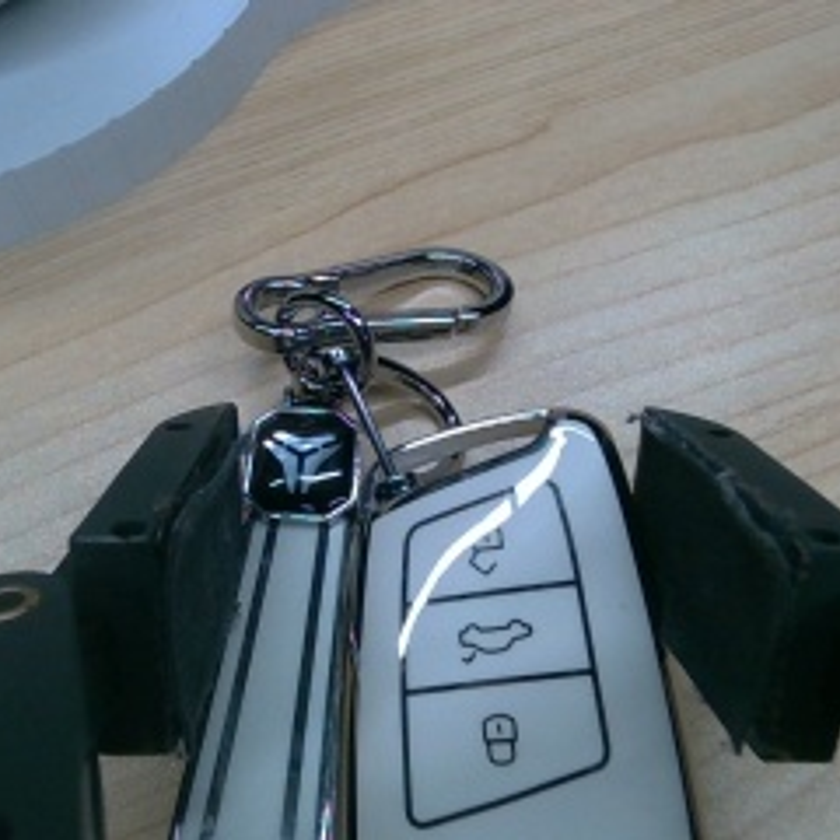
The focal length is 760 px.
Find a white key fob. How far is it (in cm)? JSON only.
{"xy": [530, 586], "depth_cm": 8.6}
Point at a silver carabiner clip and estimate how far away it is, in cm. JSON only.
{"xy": [432, 264], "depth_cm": 13.4}
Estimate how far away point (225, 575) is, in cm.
8.5
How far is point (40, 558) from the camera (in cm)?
11.2
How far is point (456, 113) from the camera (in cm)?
15.3
